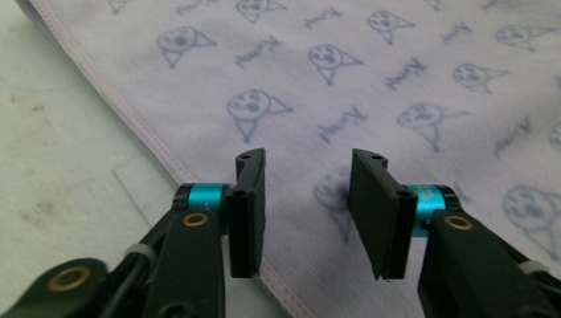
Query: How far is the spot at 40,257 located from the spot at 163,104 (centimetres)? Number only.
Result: 8
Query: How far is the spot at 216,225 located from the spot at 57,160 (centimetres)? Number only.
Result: 10
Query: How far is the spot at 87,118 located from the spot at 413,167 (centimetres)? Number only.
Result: 15
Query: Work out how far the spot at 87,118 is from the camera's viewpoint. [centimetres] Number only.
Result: 13
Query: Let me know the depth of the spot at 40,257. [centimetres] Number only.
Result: 10
